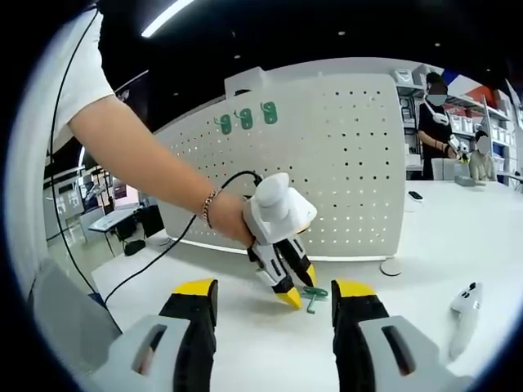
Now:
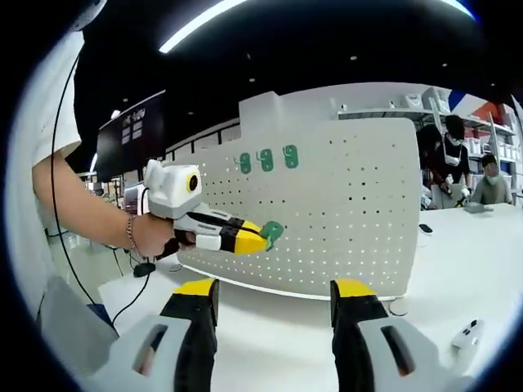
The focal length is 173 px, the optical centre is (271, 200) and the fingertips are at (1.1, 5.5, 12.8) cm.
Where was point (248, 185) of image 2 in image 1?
[229, 146]
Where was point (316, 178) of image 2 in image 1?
[296, 132]
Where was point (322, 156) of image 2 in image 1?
[301, 110]
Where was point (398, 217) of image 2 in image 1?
[382, 169]
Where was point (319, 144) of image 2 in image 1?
[298, 99]
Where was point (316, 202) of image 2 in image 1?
[297, 156]
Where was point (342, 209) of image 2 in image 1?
[324, 161]
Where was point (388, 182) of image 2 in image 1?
[370, 133]
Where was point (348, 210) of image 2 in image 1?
[330, 162]
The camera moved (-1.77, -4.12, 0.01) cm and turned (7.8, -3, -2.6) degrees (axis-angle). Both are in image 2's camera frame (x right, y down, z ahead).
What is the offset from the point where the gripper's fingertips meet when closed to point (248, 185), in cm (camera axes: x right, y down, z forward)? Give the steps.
Match in image 1: (229, 146)
Lens distortion: too large to triangulate
Depth by eye ≈ 37.1 cm
Right of the camera = (x − centre x) × depth ÷ focal length = (248 − 271) × 37.1 ÷ 173 = -4.9 cm
Down from the camera = (y − centre y) × depth ÷ focal length = (185 − 200) × 37.1 ÷ 173 = -3.2 cm
Offset = (right, down, depth) − fingertips = (-4.9, -3.2, 37.1) − (1.1, 5.5, 12.8) = (-6.0, -8.7, 24.3) cm
Is that point where the fingertips would close? no
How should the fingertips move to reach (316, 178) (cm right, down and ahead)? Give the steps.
Match in image 1: (296, 132)
Lens distortion: too large to triangulate
Depth by eye ≈ 30.7 cm
Right of the camera ≈ 8.3 cm
Down from the camera ≈ -4.0 cm
Offset = (right, down, depth) − fingertips = (8.3, -4.0, 30.7) − (1.1, 5.5, 12.8) = (7.2, -9.5, 17.9) cm
Is that point where the fingertips would close? no
